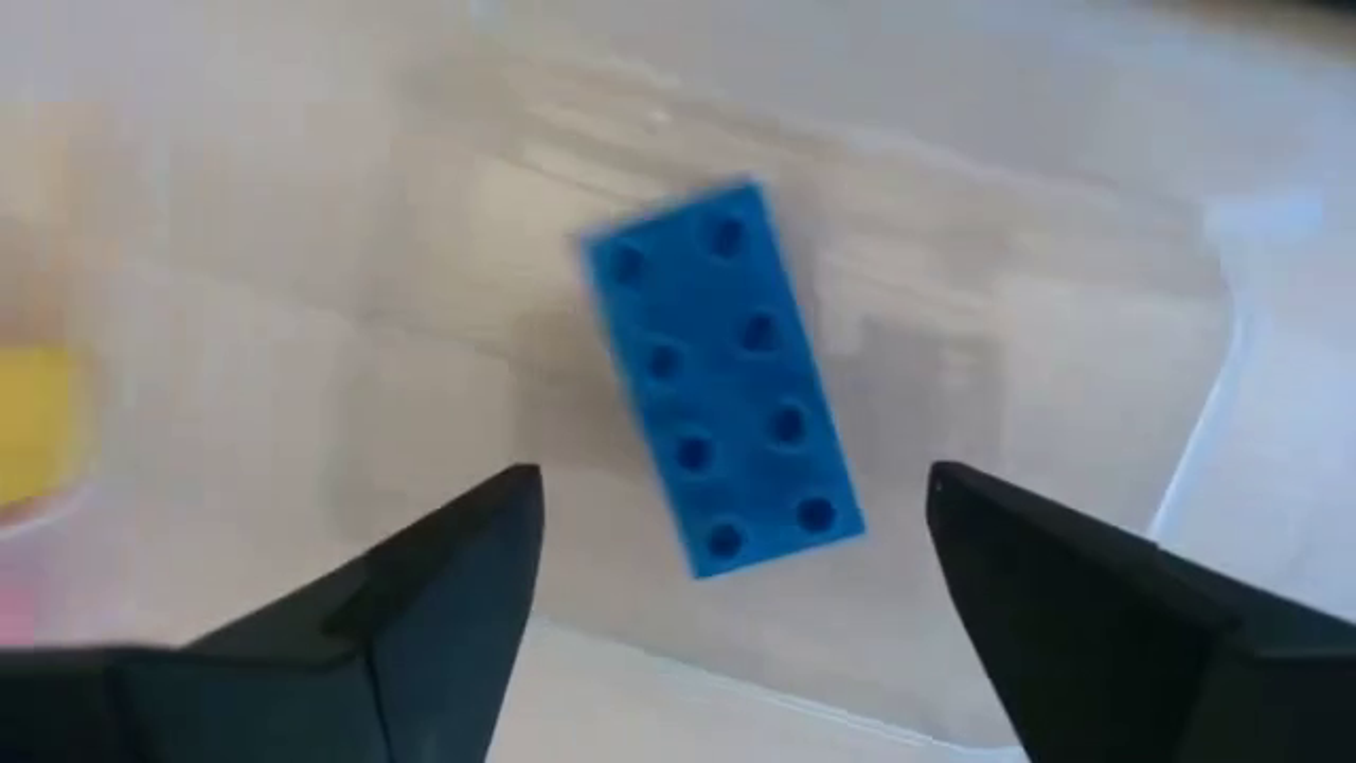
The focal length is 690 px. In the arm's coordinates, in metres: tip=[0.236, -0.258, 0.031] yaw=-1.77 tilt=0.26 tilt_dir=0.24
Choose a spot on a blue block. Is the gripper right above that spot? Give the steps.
Blue block: pixel (723, 380)
Going straight down, the gripper lands at: (741, 481)
Error right in the image ~ -0.002 m
Error up in the image ~ 0.017 m
Image right, in the arm's axes = (cos(yaw), sin(yaw)) = (cos(-1.77), sin(-1.77)) = (-0.198, -0.980)
Image up, in the arm's axes = (-sin(yaw), cos(yaw)) = (0.980, -0.198)
Move = error right * image right + error up * image up = -0.002 * (-0.198, -0.980) + 0.017 * (0.980, -0.198) = (0.017, -0.001) m
New position = tip + move = (0.236, -0.258) + (0.017, -0.001) = (0.253, -0.259) m
Distance to move = sqrt(0.017**2 + (-0.001)**2) = 0.017 m
Lined up (within 0.02 m)? 0.017 < 0.02, so yes
